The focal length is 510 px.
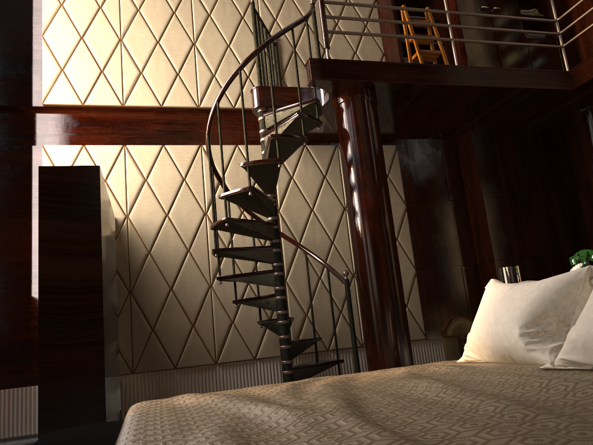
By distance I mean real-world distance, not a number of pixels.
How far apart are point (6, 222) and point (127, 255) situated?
893 mm

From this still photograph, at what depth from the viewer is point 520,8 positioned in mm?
5272

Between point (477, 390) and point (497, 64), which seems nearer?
point (477, 390)

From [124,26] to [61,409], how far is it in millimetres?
3155

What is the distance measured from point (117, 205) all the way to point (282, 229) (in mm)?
1319

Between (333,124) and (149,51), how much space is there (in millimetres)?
1668

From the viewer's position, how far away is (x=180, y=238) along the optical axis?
406 cm

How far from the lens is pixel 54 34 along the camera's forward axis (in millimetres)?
4147

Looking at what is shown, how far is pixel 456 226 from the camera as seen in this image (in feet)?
15.5

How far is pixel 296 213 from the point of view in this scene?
4.35 meters

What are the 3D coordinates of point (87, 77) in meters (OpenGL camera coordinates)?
(-1.68, 1.16, -4.14)

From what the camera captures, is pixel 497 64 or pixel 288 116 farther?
pixel 497 64

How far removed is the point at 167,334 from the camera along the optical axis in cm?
385

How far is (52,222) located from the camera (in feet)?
8.78

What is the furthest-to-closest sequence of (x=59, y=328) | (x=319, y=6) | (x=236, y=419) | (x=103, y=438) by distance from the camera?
(x=319, y=6) > (x=59, y=328) > (x=103, y=438) > (x=236, y=419)

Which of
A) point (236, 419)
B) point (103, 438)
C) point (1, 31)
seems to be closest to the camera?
point (236, 419)

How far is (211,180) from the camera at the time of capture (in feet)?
11.9

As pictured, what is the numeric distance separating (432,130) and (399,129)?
0.33 metres

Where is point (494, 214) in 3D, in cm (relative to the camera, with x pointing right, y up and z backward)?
(177, 7, -458)

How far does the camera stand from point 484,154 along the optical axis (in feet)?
15.4

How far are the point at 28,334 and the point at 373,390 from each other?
121 inches

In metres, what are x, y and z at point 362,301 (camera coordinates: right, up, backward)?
(0.45, -0.53, -3.45)

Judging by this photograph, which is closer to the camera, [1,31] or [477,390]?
[477,390]
